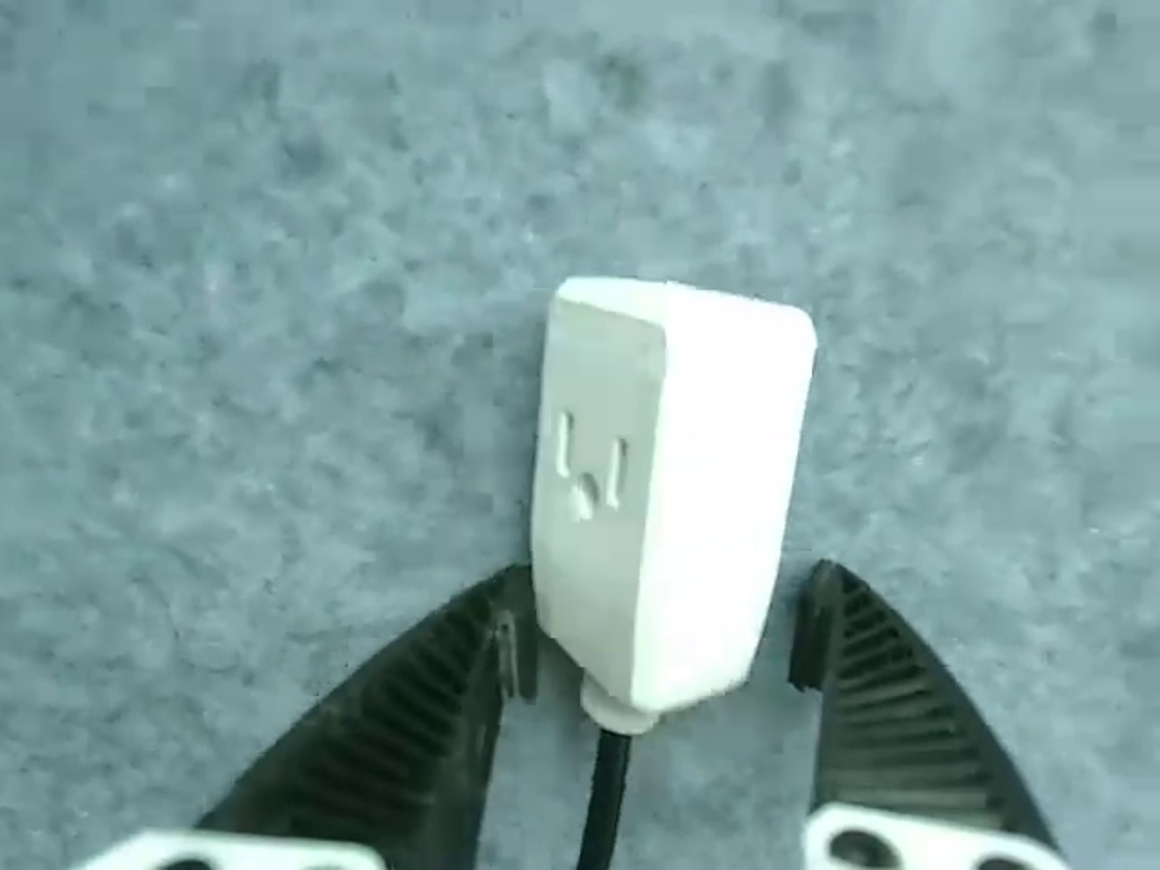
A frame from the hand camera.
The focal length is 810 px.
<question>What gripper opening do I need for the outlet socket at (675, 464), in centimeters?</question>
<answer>Looks like 3.4 cm.</answer>
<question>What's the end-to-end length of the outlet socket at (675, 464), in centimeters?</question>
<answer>I'd guess 5.9 cm.</answer>
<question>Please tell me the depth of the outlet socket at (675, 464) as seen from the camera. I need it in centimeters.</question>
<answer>9.5 cm.</answer>
